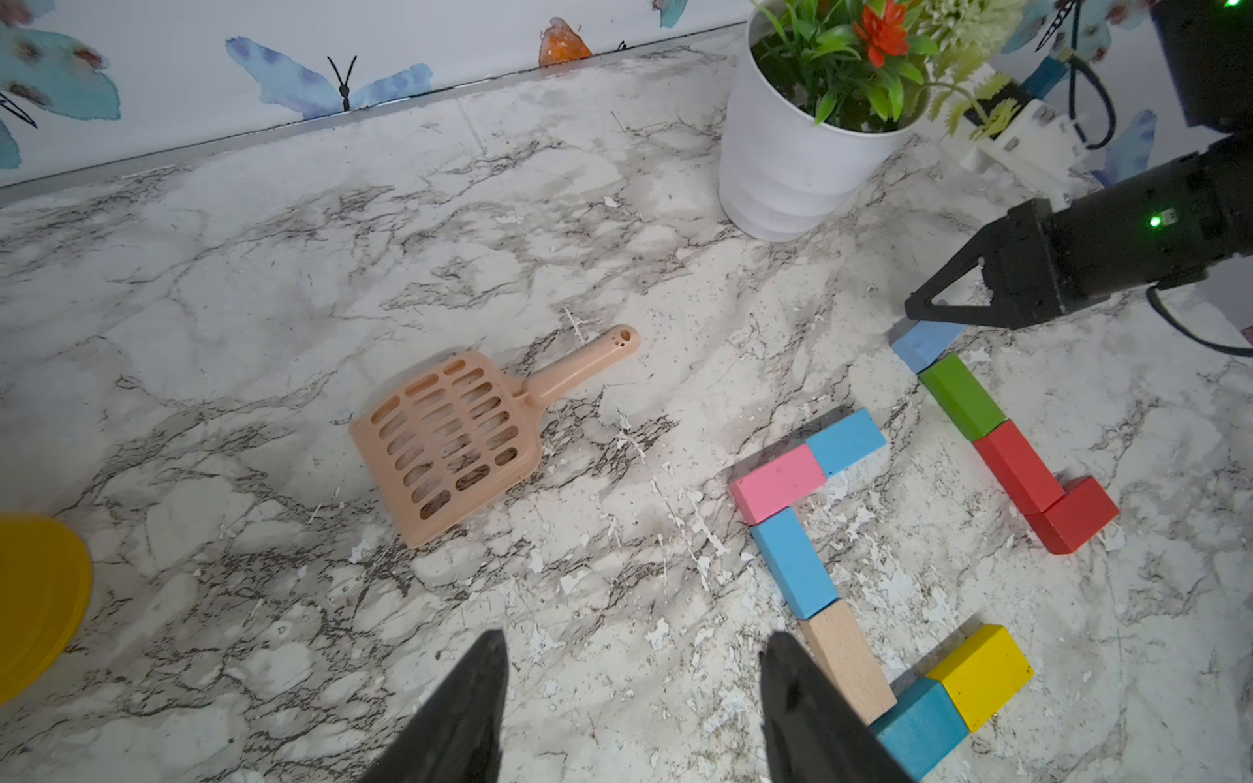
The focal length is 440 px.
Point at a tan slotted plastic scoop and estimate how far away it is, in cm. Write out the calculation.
Pixel: (448, 441)
Endpoints: (377, 483), (628, 325)
Size in pixels = √((628 - 377)² + (483 - 325)²) = 297 px
Physical size ≈ 18.8 cm
Distance = focal length × physical size / size in pixels = 440 × 18.8 / 297 = 27.9 cm
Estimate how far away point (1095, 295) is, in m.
0.244
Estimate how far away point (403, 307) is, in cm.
31.2
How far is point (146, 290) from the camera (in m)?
0.290
